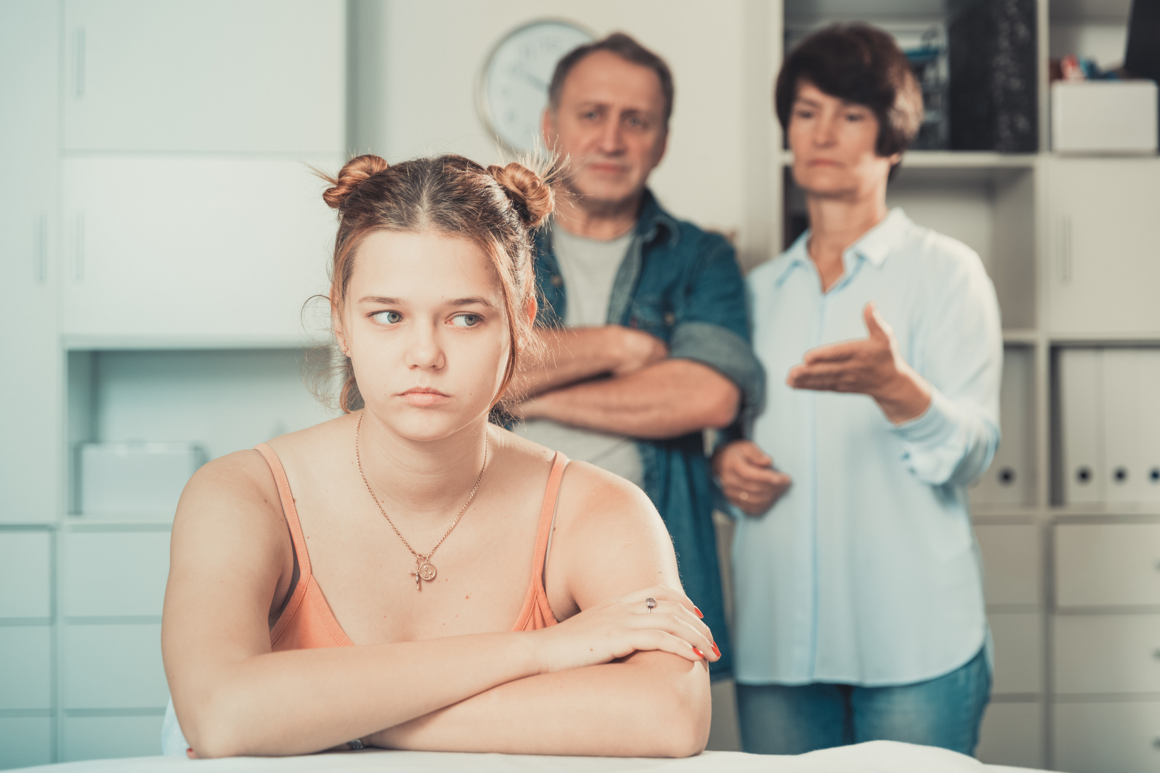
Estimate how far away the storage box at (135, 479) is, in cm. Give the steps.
Edges: (80, 463), (204, 463)
Physical size ≈ 32.2 cm
Apparent size = 204 − 80 = 124 px
Focal length ≈ 870 px
Depth = focal length × physical size ÷ apparent size = 870 × 32.2 ÷ 124 = 225.9 cm
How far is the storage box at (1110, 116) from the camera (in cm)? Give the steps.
Edges: (1050, 116), (1157, 116)
Physical size ≈ 27.1 cm
Apparent size = 1157 − 1050 = 107 px
Depth = focal length × physical size ÷ apparent size = 870 × 27.1 ÷ 107 = 220.3 cm
